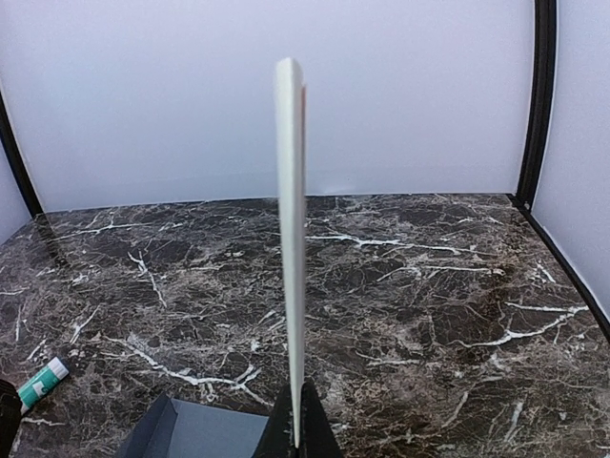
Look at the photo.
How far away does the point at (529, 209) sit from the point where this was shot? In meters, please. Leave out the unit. 0.533
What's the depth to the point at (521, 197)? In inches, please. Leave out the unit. 20.9
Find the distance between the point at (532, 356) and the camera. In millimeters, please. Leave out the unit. 245
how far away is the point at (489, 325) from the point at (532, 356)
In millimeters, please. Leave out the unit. 58
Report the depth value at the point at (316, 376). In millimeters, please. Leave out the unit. 274
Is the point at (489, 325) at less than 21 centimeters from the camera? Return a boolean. false
